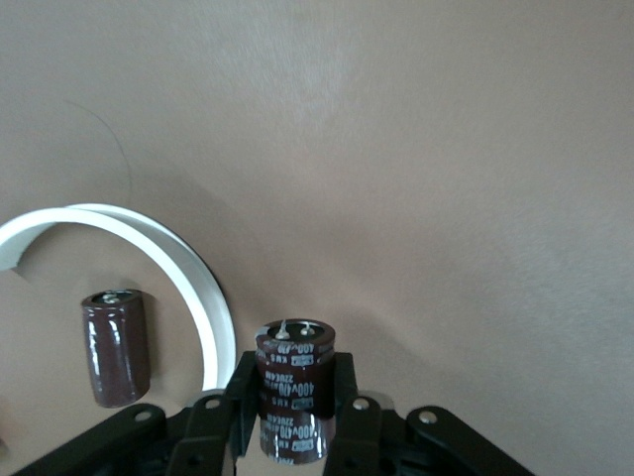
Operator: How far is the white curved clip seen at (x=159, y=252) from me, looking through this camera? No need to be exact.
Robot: 19 cm
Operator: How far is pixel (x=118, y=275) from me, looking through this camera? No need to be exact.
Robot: 23 cm
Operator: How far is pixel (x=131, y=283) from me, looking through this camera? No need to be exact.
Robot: 23 cm
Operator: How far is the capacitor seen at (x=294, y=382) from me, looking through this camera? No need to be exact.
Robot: 13 cm
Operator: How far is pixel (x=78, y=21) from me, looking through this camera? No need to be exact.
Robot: 20 cm
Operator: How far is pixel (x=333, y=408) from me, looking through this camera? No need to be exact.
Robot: 14 cm
